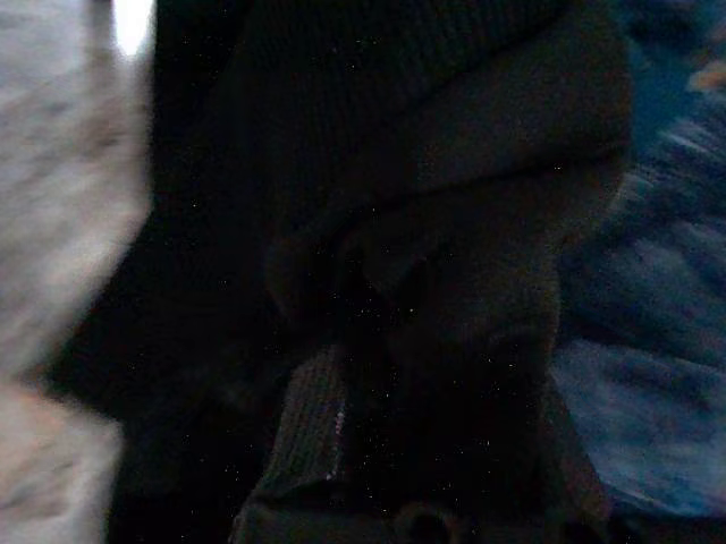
The spot at pixel (342, 392) is at a depth of 64mm.
The spot at pixel (516, 246) is at a depth of 56mm.
The spot at pixel (42, 210) is at a depth of 811mm.
The spot at pixel (77, 197) is at a depth of 835mm.
The spot at pixel (344, 383) is at a depth of 64mm.
The spot at pixel (514, 358) is at a depth of 57mm.
